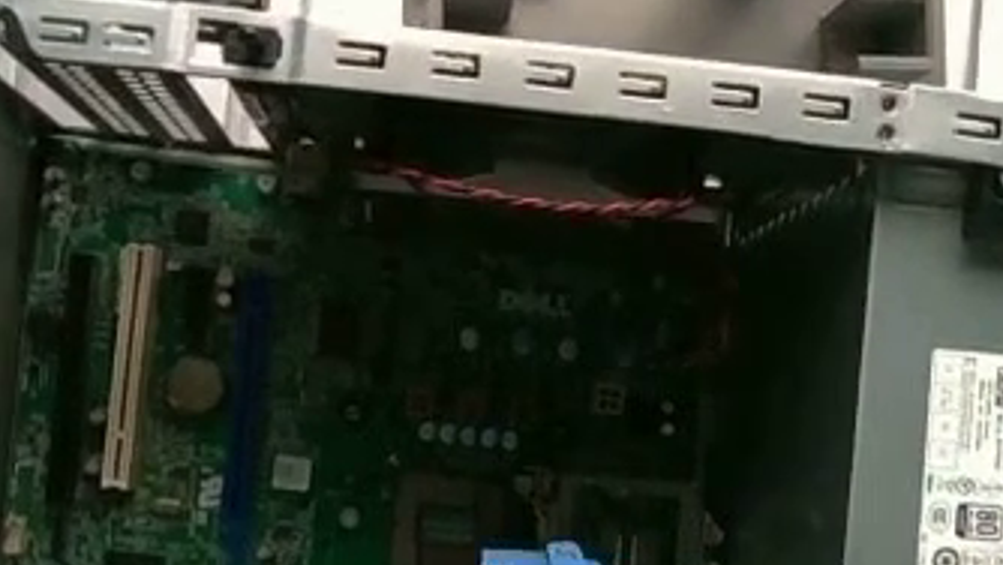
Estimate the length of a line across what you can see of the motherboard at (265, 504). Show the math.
True size ~ 24.4 cm
Opposite edges: (10, 475), (702, 554)
Size in the image = sqrt((702 - 10)**2 + (554 - 475)**2) = 696 px
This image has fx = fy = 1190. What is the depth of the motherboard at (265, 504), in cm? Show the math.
Distance = focal length * true size / size in the image = 1190 * 24.4 / 696 = 41.7 cm
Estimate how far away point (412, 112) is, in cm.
28.4
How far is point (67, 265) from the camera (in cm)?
42.0
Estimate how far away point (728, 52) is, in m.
0.450
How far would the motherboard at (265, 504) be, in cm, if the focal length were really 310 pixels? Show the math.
Distance = focal length * true size / size in the image = 310 * 24.4 / 696 = 10.9 cm
